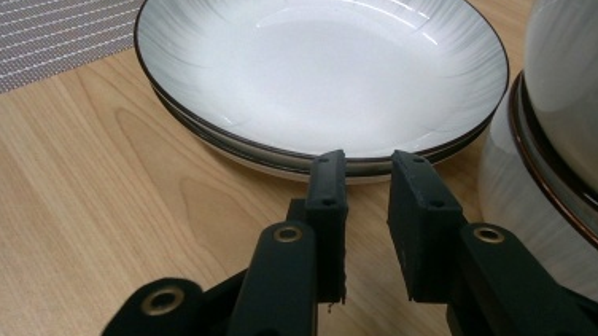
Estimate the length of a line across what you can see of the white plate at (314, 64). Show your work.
Actual size ≈ 16.1 cm
Edges: (143, 67), (506, 67)
Size in the image = 506 - 143 = 363 px
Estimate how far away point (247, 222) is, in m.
0.143
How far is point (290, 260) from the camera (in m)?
0.060
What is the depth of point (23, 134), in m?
0.158
